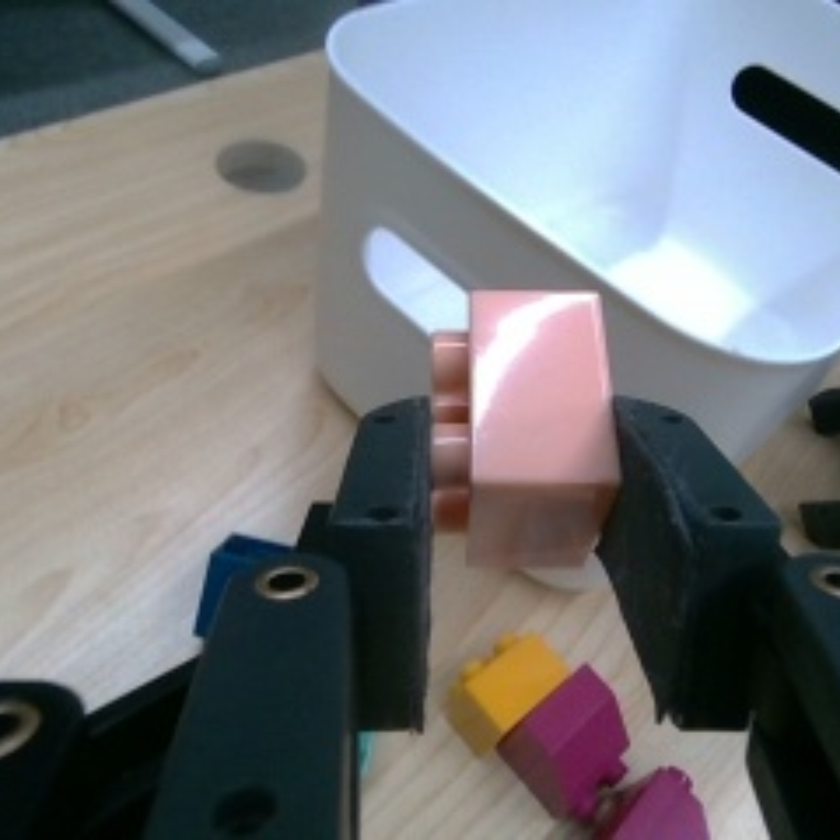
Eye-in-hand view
The pink block at (x=565, y=743) is roughly 4.0 centimeters across.
